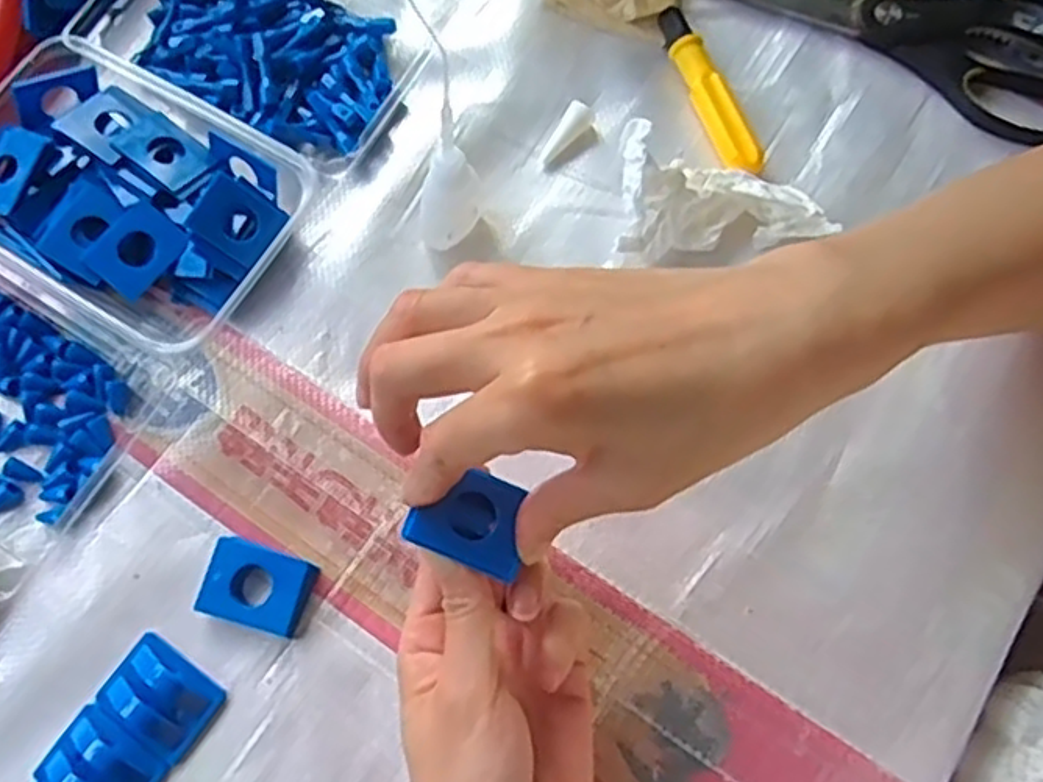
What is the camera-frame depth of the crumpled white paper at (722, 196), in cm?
40.5
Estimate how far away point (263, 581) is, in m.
0.369
